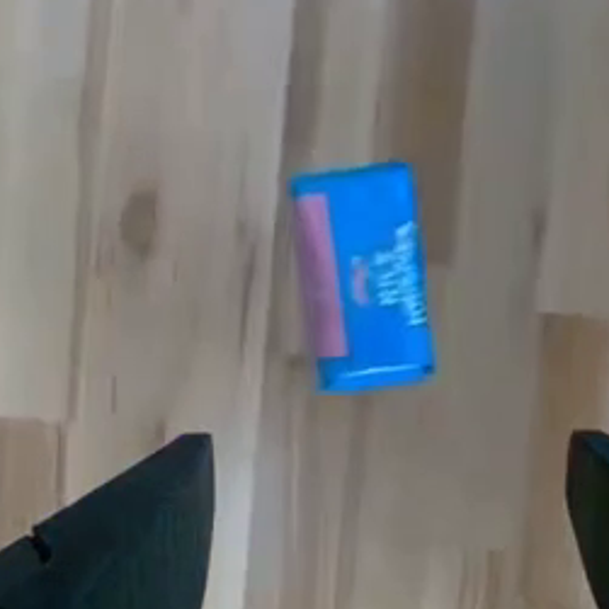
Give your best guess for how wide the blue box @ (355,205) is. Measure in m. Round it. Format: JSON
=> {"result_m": 0.04}
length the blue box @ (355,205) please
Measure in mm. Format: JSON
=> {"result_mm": 71}
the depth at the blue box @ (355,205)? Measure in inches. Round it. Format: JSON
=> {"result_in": 10}
